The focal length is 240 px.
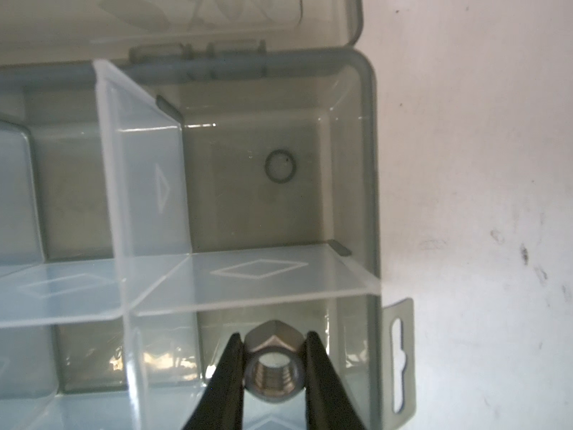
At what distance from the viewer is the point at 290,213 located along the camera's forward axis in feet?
0.395

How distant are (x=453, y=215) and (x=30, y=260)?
0.211 metres

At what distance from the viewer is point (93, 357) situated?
0.377ft

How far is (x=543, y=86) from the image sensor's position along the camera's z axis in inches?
5.22

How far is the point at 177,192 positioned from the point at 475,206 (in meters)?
0.150

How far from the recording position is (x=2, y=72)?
67 mm

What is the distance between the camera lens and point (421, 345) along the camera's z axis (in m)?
0.135

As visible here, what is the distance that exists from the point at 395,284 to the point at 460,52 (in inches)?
4.48

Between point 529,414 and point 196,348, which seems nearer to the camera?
point 196,348

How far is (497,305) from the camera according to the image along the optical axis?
138 mm

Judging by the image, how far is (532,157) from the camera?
0.441ft

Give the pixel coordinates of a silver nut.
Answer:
[274,363]

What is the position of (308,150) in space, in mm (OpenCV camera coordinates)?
(10, -29, 118)

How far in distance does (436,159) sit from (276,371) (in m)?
0.120

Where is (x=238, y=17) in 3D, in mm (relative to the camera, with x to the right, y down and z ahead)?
(-23, -88, 113)

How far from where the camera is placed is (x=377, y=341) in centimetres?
8.7

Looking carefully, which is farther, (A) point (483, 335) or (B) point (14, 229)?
(A) point (483, 335)
